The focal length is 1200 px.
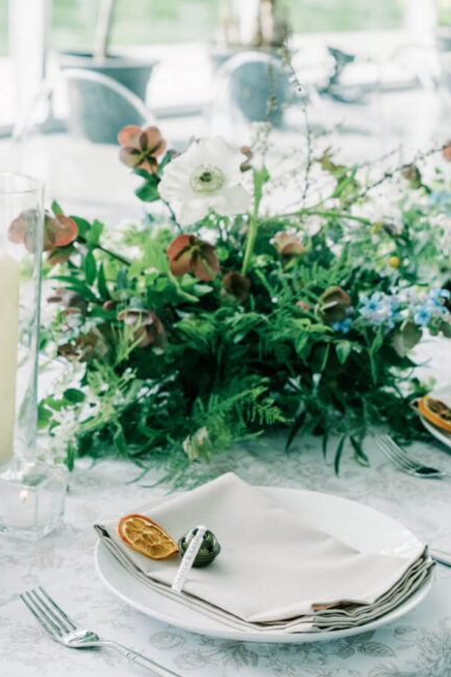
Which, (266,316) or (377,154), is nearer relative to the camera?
(266,316)

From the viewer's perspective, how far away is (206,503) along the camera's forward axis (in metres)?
1.06

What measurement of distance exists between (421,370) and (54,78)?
3.25ft

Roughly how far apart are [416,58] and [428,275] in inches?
44.8

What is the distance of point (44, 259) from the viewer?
1309mm

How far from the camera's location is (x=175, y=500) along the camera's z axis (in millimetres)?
1047

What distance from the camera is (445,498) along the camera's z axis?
3.80 ft

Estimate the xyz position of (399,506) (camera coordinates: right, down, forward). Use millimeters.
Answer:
(164, 159, 1138)

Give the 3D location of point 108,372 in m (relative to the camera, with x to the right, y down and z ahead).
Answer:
(-0.12, 0.03, 1.20)

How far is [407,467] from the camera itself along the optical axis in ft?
3.98

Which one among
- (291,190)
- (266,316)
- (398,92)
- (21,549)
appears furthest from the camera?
(398,92)

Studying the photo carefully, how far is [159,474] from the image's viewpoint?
3.90 ft

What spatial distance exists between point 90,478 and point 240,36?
15.4 ft

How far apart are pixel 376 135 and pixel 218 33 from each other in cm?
346

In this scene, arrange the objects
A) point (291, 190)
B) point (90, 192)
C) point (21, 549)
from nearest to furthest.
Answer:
point (21, 549) → point (291, 190) → point (90, 192)

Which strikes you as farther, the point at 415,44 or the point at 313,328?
the point at 415,44

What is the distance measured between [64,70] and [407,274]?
1.04 metres

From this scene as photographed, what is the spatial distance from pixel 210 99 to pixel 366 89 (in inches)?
12.8

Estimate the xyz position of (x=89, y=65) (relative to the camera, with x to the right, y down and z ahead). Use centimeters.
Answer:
(-52, -104, 455)

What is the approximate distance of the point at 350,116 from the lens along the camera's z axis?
236cm

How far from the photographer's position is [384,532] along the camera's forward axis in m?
1.04

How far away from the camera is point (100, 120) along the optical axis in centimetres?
208

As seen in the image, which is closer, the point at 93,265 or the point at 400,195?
the point at 93,265
